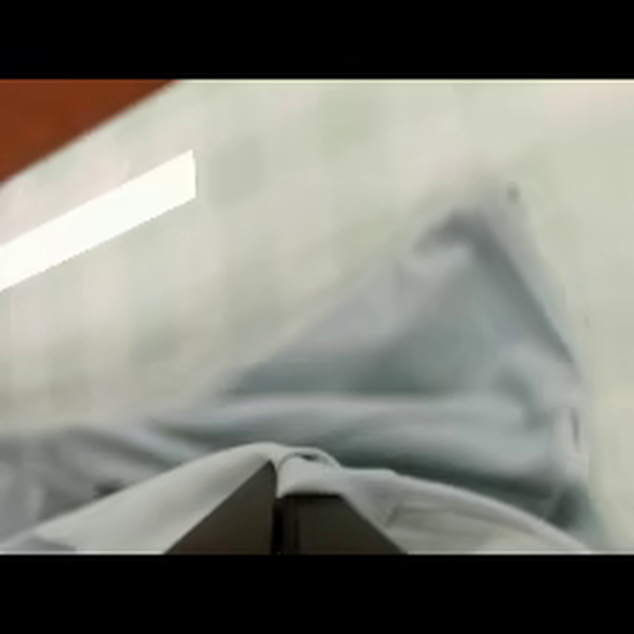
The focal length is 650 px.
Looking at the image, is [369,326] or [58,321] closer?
[369,326]

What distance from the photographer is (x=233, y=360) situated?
39.0 cm

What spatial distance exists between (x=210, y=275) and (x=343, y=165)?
0.351ft

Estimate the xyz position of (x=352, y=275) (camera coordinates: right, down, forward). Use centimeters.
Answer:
(4.3, -4.3, 36.1)

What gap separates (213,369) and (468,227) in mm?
168

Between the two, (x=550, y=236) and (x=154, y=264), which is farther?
(x=154, y=264)

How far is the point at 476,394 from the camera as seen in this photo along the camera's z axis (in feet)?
1.03

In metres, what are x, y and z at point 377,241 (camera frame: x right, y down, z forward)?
(0.056, -0.061, 0.357)

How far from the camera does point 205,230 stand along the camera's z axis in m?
0.42

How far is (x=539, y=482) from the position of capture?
291 millimetres

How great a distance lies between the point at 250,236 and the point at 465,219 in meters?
0.13

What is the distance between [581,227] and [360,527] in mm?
226

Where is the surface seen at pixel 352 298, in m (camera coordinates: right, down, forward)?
(0.042, -0.029, 0.356)

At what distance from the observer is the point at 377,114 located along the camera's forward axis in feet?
1.21

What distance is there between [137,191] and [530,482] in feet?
1.05

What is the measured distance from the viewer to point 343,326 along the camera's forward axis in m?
0.35

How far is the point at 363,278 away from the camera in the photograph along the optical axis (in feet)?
1.17

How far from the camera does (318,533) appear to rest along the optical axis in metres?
0.14

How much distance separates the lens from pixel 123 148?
1.543 ft

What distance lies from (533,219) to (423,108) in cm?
9.0
